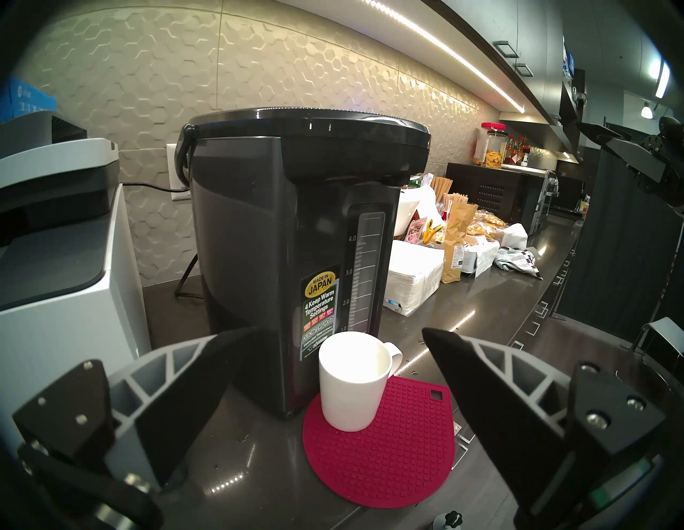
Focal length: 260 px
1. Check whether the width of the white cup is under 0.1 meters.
Yes.
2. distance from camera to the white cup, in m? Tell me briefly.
0.248 meters from the camera.
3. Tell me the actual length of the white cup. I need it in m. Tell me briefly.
That's around 0.114 meters.
